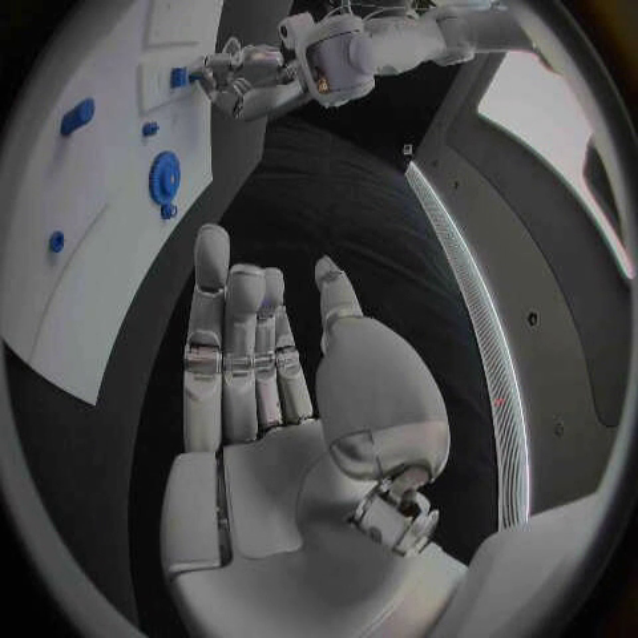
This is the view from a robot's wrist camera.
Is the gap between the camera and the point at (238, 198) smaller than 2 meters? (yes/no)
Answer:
yes
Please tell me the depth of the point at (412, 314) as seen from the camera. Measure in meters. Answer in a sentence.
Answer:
Measured from the camera, the point at (412, 314) is 1.09 meters away.
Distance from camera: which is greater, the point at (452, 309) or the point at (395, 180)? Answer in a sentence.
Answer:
Between the point at (395, 180) and the point at (452, 309), the one that lies farther from the camera is the point at (395, 180).
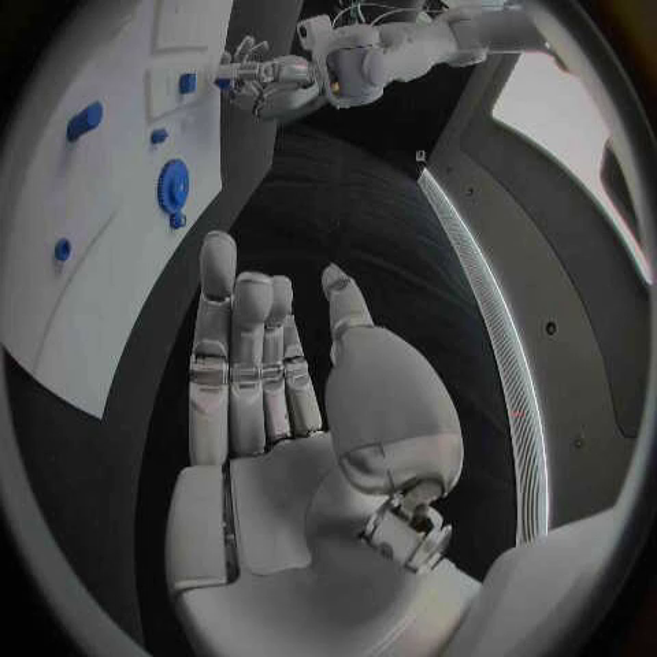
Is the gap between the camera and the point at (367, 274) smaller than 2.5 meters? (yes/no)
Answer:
yes
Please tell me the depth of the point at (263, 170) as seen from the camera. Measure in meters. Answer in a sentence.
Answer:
Measured from the camera, the point at (263, 170) is 0.56 meters away.
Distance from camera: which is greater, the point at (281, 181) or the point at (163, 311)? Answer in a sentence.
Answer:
Between the point at (163, 311) and the point at (281, 181), the one that lies farther from the camera is the point at (281, 181).
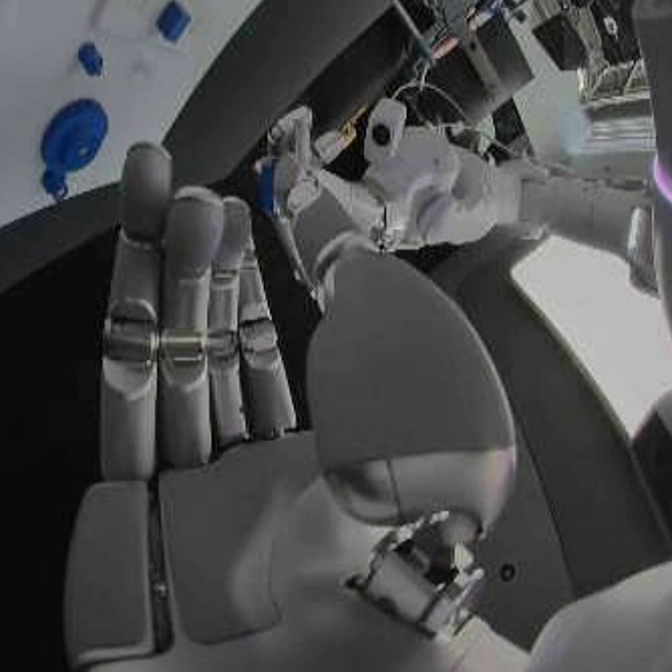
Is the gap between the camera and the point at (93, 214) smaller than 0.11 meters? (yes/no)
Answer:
no
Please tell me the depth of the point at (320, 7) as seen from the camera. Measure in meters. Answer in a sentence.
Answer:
Measured from the camera, the point at (320, 7) is 0.27 meters away.
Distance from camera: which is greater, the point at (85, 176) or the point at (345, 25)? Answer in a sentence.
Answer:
Between the point at (345, 25) and the point at (85, 176), the one that lies farther from the camera is the point at (345, 25).
